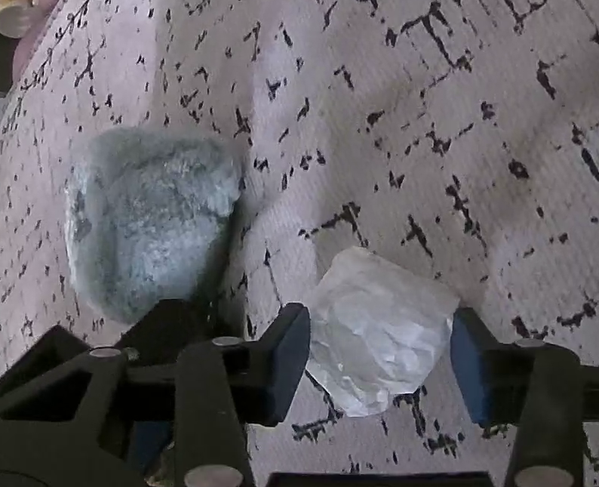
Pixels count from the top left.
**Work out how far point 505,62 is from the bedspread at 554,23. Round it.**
about 2 centimeters

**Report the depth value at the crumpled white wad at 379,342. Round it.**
about 14 centimeters

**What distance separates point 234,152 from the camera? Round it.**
about 23 centimeters

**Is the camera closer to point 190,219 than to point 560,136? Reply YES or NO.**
NO

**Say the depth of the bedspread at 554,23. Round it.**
about 14 centimeters

